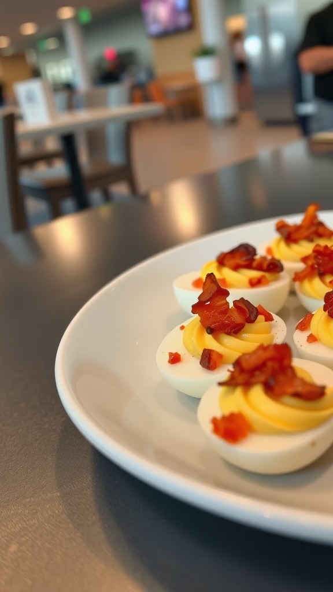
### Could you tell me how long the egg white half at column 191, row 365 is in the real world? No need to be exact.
5 centimetres

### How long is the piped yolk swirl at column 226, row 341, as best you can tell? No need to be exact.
4 centimetres

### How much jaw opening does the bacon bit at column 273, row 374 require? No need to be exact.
2 centimetres

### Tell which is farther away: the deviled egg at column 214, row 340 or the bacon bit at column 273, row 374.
the deviled egg

